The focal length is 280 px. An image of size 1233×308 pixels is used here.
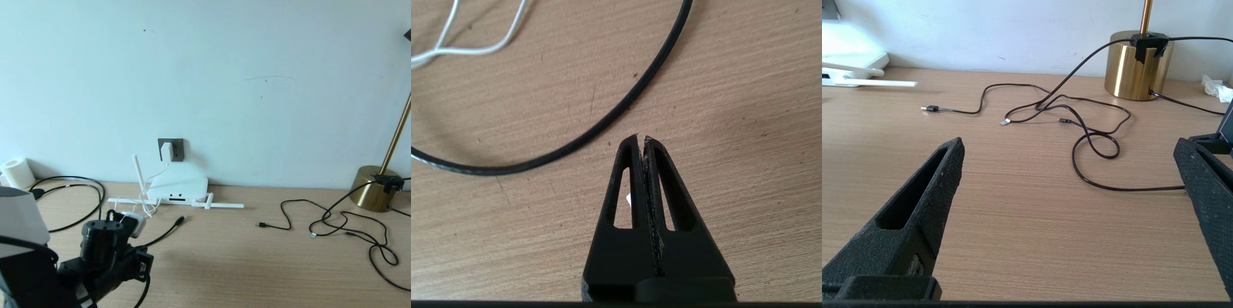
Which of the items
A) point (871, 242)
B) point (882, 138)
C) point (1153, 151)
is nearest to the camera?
point (871, 242)

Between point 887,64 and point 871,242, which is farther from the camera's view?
point 887,64

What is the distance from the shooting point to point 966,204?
334mm

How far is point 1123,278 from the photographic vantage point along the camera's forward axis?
0.829 ft

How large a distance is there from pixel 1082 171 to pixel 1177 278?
0.170 m

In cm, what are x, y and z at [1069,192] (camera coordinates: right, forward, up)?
(5.4, 34.3, -4.8)

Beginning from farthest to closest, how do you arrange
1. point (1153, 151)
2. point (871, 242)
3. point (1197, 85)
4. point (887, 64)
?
point (887, 64)
point (1197, 85)
point (1153, 151)
point (871, 242)

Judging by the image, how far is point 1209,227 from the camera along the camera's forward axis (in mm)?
88

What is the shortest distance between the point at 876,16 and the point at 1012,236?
57.7cm

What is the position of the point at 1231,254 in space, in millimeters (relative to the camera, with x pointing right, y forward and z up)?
(61, 76, -30)

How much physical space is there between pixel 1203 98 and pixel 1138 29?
0.631 ft

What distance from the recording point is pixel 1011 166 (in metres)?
0.386

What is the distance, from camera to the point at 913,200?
0.088m

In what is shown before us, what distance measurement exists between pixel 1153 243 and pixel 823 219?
364 mm

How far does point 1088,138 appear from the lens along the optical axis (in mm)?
424

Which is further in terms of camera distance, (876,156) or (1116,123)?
(1116,123)

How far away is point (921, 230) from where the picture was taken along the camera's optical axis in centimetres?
8.0

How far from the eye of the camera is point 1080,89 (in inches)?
22.22

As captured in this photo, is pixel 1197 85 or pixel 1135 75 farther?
pixel 1197 85

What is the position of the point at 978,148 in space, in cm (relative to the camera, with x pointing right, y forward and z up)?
(-7.2, 42.0, 1.0)

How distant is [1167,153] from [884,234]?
0.410m

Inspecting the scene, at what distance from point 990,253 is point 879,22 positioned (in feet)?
1.896

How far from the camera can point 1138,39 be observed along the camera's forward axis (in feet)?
1.483
